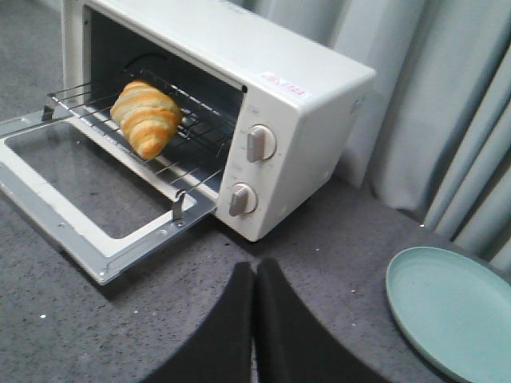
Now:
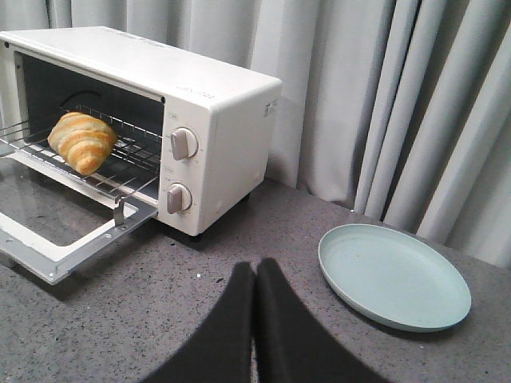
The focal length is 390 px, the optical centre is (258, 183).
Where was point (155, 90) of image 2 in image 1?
[236, 76]
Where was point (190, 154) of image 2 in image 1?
[265, 156]
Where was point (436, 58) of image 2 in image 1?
out of view
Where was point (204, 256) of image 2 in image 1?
hidden
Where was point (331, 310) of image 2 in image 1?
[394, 351]
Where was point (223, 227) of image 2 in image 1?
[281, 228]
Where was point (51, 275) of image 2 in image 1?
[102, 275]
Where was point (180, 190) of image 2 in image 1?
[246, 192]
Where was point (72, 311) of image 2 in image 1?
[118, 314]
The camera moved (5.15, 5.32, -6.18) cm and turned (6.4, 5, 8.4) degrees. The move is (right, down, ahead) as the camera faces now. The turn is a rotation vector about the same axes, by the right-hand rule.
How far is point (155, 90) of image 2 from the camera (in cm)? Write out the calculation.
Match in image 1: (236, 76)
Lens distortion: small
Without the rotation = (236, 76) rotated by (-6.4, -5, -8.4) degrees = (191, 127)
Disparity in y = 127 − 90 = 37 px
Pixels from centre = 127 − 183 = -56 px
Depth = (focal length × move down − pixels from centre × move ahead) ÷ disparity = (390 × 5.32 − (-56) × (-6.18)) ÷ 37 = (2074.8 − 346.08) ÷ 37 = 1728.72 ÷ 37 = 46.7 cm
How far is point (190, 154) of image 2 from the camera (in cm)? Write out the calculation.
Match in image 1: (265, 156)
Lens distortion: small
Without the rotation = (265, 156) rotated by (-6.4, -5, -8.4) degrees = (230, 201)
Disparity in y = 201 − 154 = 47 px
Pixels from centre = 201 − 183 = 18 px
Depth = (focal length × move down − pixels from centre × move ahead) ÷ disparity = (390 × 5.32 − 18 × (-6.18)) ÷ 47 = (2074.8 − (-111.24)) ÷ 47 = 2186.04 ÷ 47 = 46.5 cm
